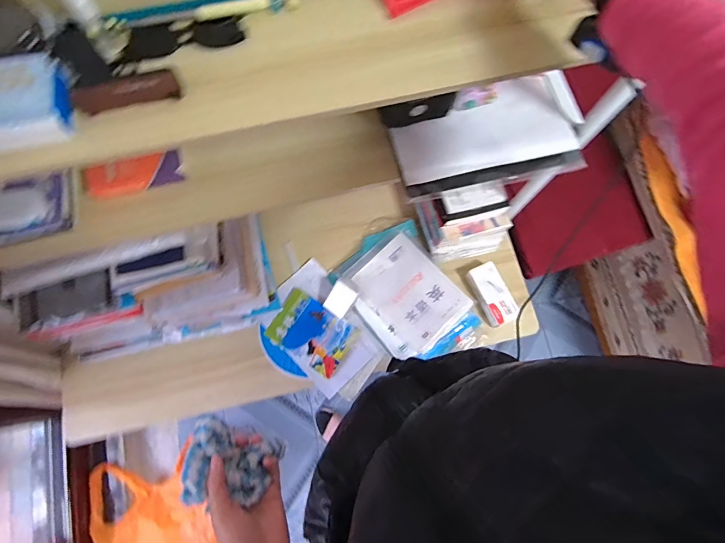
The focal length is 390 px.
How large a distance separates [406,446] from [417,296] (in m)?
0.688

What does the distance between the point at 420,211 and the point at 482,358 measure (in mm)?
573

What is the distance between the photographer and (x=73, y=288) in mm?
797

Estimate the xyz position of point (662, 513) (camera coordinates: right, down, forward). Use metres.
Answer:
(0.133, 0.107, 0.173)

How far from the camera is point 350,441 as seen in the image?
497 mm

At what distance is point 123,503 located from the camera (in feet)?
4.221

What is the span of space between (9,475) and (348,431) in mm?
1491

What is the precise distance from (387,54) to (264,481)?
52.7 centimetres

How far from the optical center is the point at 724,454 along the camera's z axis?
0.170 metres

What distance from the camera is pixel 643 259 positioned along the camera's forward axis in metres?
1.179

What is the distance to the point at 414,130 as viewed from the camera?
66.0 centimetres

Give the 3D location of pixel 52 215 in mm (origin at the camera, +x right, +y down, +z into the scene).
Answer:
(-483, -88, 608)

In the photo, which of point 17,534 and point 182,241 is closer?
point 182,241

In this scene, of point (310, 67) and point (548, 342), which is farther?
point (548, 342)

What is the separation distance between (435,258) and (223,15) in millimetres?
721

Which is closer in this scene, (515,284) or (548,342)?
(515,284)

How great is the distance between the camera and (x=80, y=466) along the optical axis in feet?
3.953

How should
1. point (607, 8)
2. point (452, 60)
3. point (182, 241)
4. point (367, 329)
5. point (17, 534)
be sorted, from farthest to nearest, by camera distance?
point (17, 534), point (367, 329), point (182, 241), point (452, 60), point (607, 8)

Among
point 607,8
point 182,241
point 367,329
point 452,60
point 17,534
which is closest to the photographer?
point 607,8

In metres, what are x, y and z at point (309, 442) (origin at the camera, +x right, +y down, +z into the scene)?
(-0.187, 0.602, 1.372)

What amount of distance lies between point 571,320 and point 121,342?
4.923 ft

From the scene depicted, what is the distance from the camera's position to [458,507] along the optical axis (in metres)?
0.244

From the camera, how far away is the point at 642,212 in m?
1.111
